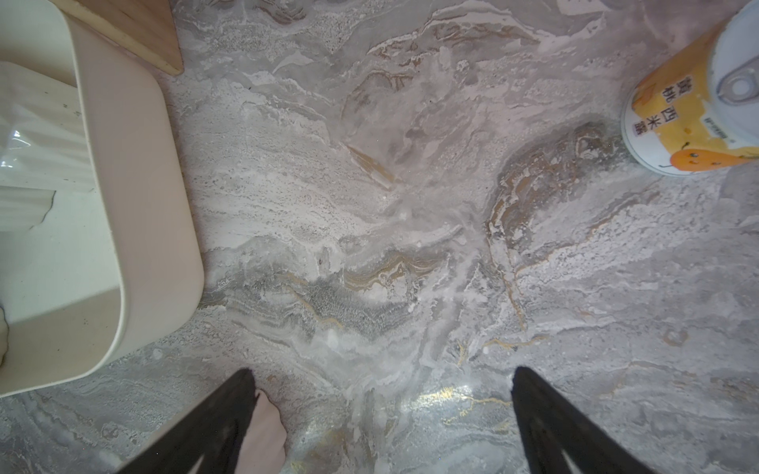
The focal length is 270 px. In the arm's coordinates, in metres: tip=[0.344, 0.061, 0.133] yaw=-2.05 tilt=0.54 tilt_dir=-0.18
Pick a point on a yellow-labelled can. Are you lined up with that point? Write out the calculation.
Yellow-labelled can: pixel (693, 118)
Spot straight below the gripper: (407, 308)
Error right in the picture ≈ 0.158 m
Error up in the picture ≈ 0.112 m
Picture right, in the arm's axes = (cos(yaw), sin(yaw)) = (cos(-2.05), sin(-2.05)) = (-0.461, -0.887)
Picture up, in the arm's axes = (-sin(yaw), cos(yaw)) = (0.887, -0.461)
Move = error right × picture right + error up × picture up = 0.158 × (-0.461, -0.887) + 0.112 × (0.887, -0.461) = (0.027, -0.192) m
Target = tip + move = (0.344, 0.061) + (0.027, -0.192) = (0.371, -0.131) m
Distance to move = √(0.027² + (-0.192)²) = 0.194 m
Lined up (within 0.02 m)? 0.194 ≥ 0.02, so no
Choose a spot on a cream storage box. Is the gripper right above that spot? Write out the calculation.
Cream storage box: pixel (136, 205)
Spot straight below the gripper: (407, 308)
Error right in the picture ≈ -0.189 m
Error up in the picture ≈ 0.073 m
Picture right, in the arm's axes = (cos(yaw), sin(yaw)) = (cos(-2.05), sin(-2.05)) = (-0.461, -0.887)
Picture up, in the arm's axes = (-sin(yaw), cos(yaw)) = (0.887, -0.461)
Move = error right × picture right + error up × picture up = -0.189 × (-0.461, -0.887) + 0.073 × (0.887, -0.461) = (0.152, 0.134) m
Target = tip + move = (0.344, 0.061) + (0.152, 0.134) = (0.496, 0.195) m
Distance to move = √(0.152² + 0.134²) = 0.203 m
Lined up (within 0.02 m)? 0.203 ≥ 0.02, so no
